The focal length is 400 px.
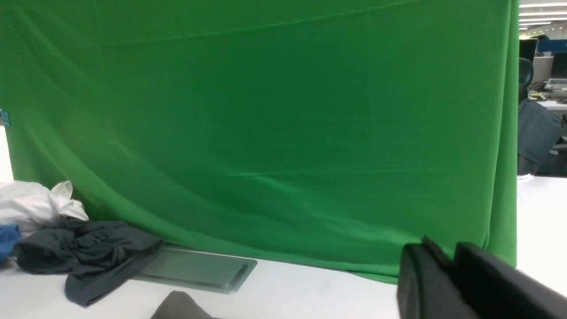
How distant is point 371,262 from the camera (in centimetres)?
71.1

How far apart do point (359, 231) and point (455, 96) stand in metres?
0.275

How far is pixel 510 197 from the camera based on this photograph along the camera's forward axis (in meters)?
0.647

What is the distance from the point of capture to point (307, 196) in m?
0.712

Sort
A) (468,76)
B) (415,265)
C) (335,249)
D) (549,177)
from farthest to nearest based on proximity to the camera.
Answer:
(549,177) → (335,249) → (468,76) → (415,265)

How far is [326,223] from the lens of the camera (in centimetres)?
71.7

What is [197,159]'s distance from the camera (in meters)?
0.743

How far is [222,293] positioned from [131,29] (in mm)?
468

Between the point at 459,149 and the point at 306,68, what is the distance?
0.262m

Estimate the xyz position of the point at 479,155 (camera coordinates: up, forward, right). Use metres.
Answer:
(0.017, 0.603, 0.280)

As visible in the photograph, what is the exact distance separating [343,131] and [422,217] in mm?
196

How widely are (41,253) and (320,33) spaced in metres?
0.631

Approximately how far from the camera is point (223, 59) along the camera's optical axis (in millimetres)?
653

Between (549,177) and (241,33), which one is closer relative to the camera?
(241,33)

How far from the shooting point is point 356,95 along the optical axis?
0.615 meters

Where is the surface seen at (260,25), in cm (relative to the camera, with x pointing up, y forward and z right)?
(21.6, 61.6, -4.8)

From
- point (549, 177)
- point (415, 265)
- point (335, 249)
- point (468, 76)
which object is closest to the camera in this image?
point (415, 265)

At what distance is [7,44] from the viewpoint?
2.645ft

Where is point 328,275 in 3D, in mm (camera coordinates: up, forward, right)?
(-192, 708, 64)

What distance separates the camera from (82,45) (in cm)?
72.9

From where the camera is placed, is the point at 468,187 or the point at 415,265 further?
the point at 468,187

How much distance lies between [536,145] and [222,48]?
1173 mm

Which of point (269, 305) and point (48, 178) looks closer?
point (269, 305)
